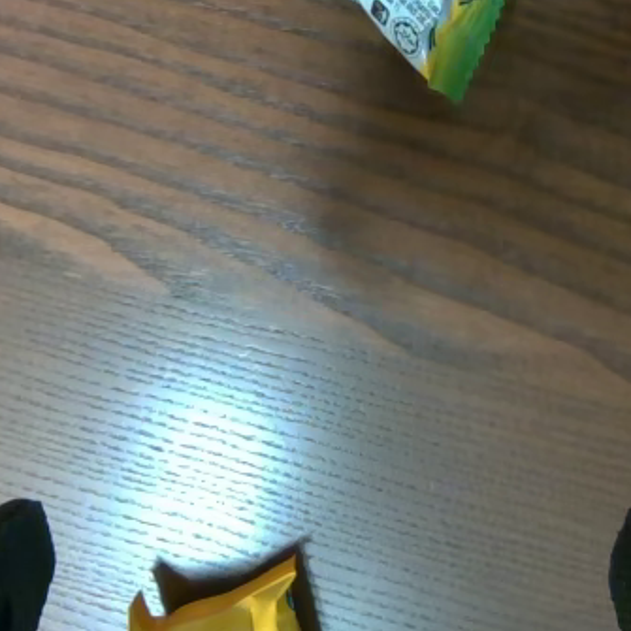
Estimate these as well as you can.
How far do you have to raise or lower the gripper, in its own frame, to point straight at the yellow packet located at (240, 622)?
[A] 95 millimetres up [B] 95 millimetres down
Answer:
B
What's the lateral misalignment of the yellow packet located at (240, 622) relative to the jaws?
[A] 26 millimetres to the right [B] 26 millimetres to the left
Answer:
B
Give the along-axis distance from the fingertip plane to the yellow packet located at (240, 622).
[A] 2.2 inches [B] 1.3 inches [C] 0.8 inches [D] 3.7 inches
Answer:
A
